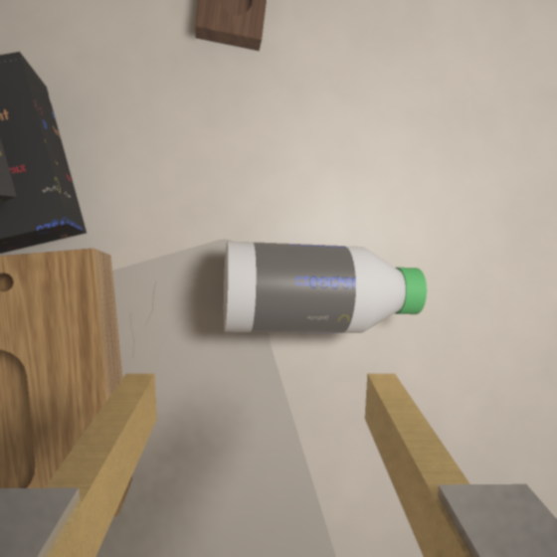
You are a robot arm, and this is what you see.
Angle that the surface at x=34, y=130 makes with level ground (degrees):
0
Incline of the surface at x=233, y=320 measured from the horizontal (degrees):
47
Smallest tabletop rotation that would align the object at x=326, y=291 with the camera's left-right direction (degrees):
1
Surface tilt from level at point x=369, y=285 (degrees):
4
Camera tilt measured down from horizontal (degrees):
81
